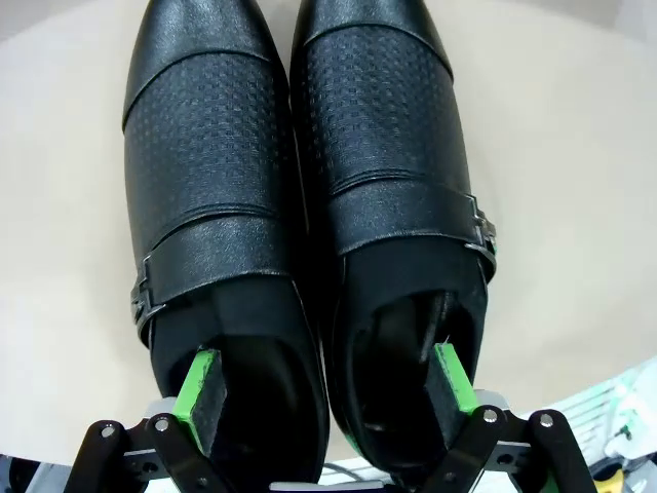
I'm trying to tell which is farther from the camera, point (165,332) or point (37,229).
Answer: Point (37,229)
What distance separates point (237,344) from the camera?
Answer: 4.9 inches
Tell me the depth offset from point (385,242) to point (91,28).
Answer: 1.6 inches
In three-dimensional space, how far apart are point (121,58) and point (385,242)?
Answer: 7.1 inches
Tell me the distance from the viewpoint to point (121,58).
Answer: 6.7 inches
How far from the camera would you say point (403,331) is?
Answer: 5.2 inches
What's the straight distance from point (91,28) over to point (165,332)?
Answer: 7.3 inches
